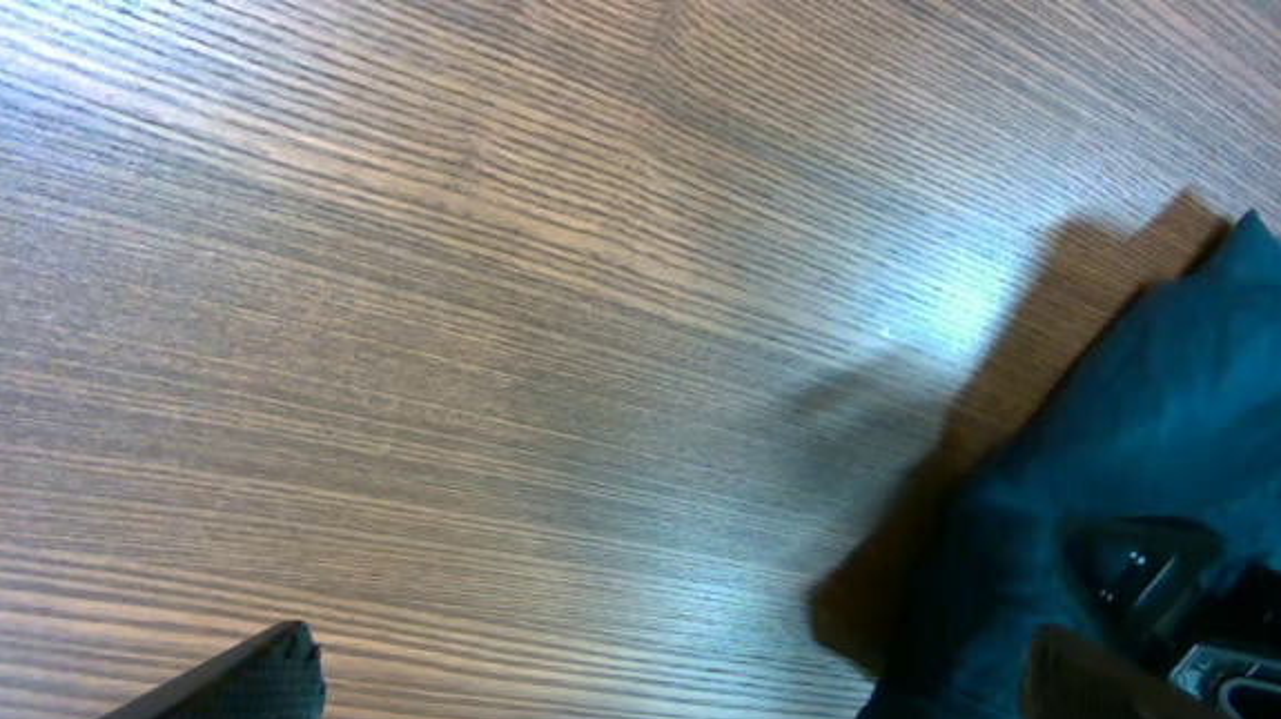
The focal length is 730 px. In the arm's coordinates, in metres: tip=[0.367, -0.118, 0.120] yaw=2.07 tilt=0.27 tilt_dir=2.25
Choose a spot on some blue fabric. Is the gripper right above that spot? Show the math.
Blue fabric: pixel (1197, 415)
Spot straight below the gripper: (554, 341)
Error right in the picture ≈ 0.225 m
Error up in the picture ≈ -0.035 m
Picture right, in the arm's axes = (cos(yaw), sin(yaw)) = (cos(2.07), sin(2.07)) = (-0.479, 0.878)
Picture up, in the arm's axes = (-sin(yaw), cos(yaw)) = (-0.878, -0.479)
Move = error right * picture right + error up * picture up = 0.225 * (-0.479, 0.878) + (-0.035) * (-0.878, -0.479) = (-0.077, 0.214) m
New position = tip + move = (0.367, -0.118) + (-0.077, 0.214) = (0.290, 0.096) m
Distance to move = sqrt((-0.077)^2 + 0.214^2) = 0.227 m
Lined up (within 0.02 m)? 0.227 >= 0.02, so no
